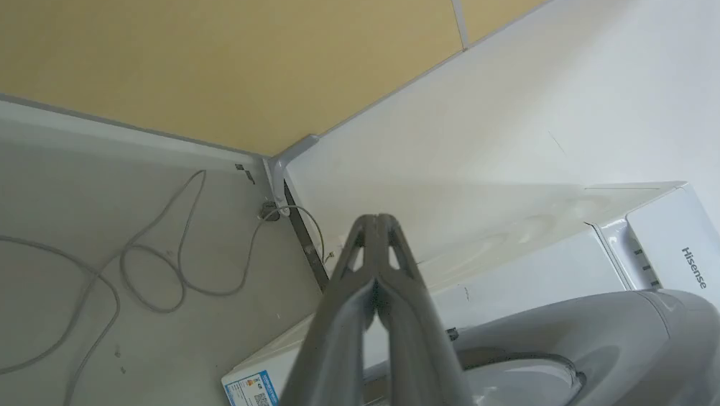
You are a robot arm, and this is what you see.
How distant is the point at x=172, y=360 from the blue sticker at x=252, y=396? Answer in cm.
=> Estimated: 16.4cm.
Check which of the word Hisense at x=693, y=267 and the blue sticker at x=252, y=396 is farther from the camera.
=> The blue sticker lies farther out.
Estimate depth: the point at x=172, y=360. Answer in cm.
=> Roughly 66.6cm from the viewpoint.
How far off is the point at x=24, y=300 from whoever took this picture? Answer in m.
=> Depth: 0.524m.
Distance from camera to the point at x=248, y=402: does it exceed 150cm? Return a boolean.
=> false
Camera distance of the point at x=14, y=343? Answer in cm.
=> Approximately 49.0cm.
